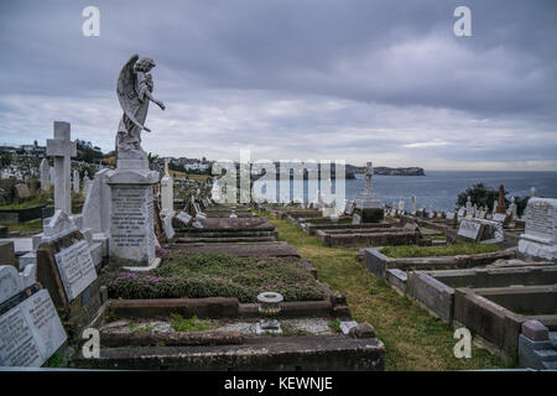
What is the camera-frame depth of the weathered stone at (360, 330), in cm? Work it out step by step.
Edges: (347, 333), (375, 332)
Real size across the line of sight ≈ 32.6 cm
Apparent size = √((375 − 347)² + (333 − 332)²) = 28 px
Focal length ≈ 340 px
Distance from the camera = focal length × real size / apparent size = 340 × 32.6 / 28 = 395.9 cm
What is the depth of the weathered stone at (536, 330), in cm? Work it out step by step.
Edges: (521, 330), (549, 331)
Real size across the line of sight ≈ 32.3 cm
Apparent size = √((549 − 521)² + (331 − 330)²) = 28 px
Distance from the camera = focal length × real size / apparent size = 340 × 32.3 / 28 = 392.2 cm
